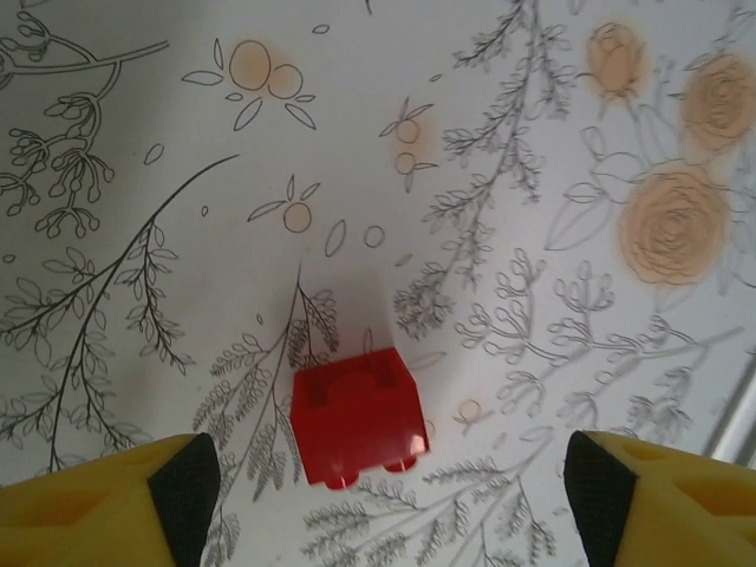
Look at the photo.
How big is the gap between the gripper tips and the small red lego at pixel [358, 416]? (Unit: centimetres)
1.9 cm.
